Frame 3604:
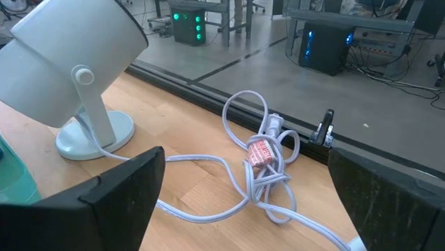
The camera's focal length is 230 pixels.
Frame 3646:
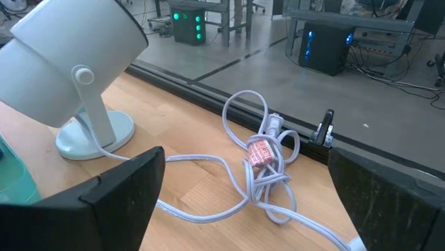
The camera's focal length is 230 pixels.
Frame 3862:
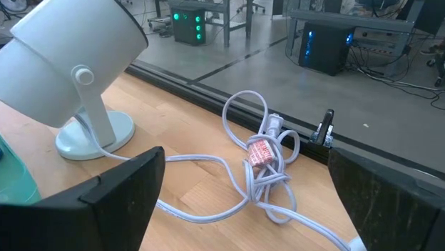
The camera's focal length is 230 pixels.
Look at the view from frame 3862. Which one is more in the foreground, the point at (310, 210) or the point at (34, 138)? The point at (310, 210)
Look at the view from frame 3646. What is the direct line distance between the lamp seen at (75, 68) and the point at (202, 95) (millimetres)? 192 mm
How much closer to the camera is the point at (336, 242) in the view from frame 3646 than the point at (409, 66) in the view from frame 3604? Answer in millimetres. 2453 mm
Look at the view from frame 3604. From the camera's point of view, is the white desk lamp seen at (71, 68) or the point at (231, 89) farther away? The point at (231, 89)
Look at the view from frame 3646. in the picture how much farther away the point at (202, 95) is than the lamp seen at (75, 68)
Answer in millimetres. 149 mm
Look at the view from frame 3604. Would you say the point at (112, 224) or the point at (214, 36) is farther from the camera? The point at (214, 36)
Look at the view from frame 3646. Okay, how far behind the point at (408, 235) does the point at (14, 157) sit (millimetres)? 216 mm
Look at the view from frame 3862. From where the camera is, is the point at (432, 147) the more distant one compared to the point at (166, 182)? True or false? True
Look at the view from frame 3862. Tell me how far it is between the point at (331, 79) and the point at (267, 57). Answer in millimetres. 910 mm
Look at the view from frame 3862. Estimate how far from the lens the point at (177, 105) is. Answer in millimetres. 398 mm
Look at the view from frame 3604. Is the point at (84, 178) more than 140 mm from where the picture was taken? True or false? True
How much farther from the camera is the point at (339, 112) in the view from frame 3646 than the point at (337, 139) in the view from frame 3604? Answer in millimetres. 282 mm
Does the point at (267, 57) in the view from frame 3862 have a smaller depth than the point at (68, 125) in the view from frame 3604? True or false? False
